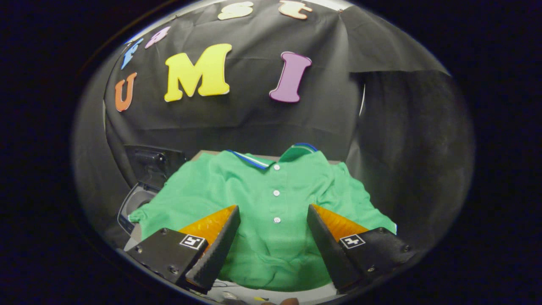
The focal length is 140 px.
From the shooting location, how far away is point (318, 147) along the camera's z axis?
69.4 cm

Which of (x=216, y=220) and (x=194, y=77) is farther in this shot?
(x=194, y=77)

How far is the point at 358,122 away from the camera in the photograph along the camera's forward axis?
1.874ft

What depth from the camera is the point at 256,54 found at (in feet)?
1.418

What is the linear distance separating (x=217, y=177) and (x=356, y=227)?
0.188m

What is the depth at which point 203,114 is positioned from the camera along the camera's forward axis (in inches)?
21.86

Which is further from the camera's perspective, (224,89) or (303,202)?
(224,89)

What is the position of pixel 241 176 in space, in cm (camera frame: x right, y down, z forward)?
(-4.7, 3.7, 18.8)

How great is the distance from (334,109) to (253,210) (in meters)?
0.634

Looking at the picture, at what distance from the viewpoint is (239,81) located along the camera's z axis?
1.633 ft

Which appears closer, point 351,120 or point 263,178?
point 263,178

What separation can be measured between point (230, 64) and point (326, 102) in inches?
19.03

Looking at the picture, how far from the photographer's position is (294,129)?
2.121 ft

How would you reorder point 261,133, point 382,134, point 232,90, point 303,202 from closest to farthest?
point 303,202, point 382,134, point 232,90, point 261,133

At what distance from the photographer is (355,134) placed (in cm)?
61.7

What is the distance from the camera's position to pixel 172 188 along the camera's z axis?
161 millimetres

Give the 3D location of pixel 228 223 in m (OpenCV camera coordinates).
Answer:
(-0.041, 0.070, 0.100)

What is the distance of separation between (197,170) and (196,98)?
51.2 cm

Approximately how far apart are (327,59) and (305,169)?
2.086 feet

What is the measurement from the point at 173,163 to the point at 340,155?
0.802 metres

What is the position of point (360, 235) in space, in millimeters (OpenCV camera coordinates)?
(63, 68, 66)

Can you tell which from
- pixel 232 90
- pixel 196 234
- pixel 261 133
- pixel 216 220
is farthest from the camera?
pixel 261 133

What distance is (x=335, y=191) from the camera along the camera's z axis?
0.181 metres
